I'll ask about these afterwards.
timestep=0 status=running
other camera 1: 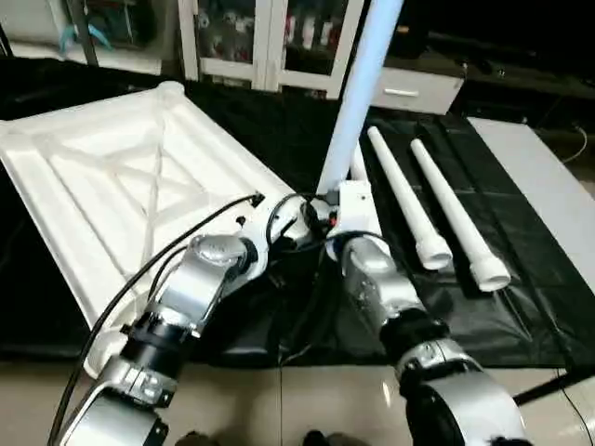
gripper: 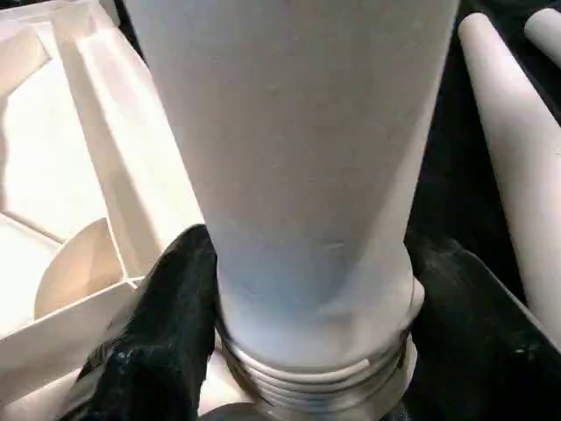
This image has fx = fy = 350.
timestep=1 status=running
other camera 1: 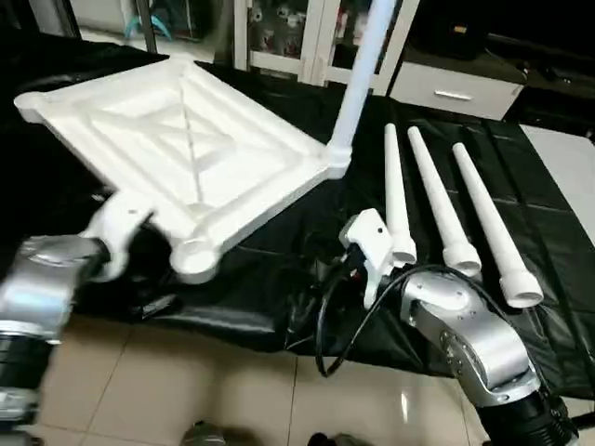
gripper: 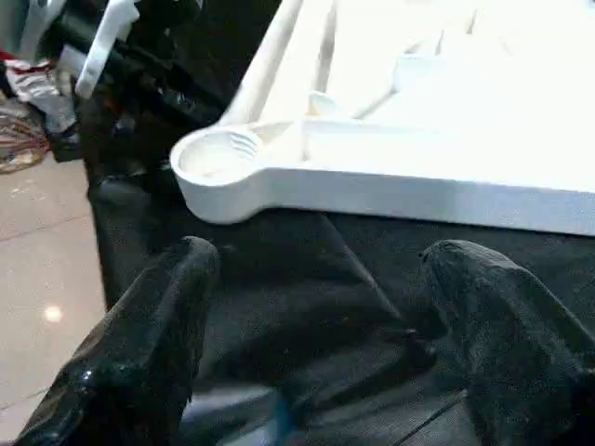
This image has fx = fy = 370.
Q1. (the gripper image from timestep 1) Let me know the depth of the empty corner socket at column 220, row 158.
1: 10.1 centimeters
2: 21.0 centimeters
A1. 2

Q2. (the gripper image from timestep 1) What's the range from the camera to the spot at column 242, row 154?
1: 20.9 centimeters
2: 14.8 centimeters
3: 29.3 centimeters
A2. 1

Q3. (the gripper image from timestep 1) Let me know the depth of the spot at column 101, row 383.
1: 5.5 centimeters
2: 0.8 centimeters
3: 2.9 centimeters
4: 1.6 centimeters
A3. 1

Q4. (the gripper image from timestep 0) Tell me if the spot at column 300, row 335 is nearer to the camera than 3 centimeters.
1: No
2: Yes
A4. 1

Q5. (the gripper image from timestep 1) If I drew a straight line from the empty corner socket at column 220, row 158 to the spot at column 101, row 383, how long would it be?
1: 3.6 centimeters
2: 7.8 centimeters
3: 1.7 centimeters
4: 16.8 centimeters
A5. 4

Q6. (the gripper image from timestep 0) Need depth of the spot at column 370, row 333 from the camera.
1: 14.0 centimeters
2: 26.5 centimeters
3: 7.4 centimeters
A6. 3

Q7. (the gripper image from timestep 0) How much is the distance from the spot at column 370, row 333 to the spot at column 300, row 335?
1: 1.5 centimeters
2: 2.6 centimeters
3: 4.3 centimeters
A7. 1

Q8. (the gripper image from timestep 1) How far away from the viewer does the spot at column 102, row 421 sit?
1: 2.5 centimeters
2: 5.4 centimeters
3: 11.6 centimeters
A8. 2

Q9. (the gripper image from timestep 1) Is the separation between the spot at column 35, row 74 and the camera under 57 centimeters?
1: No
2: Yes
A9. 1

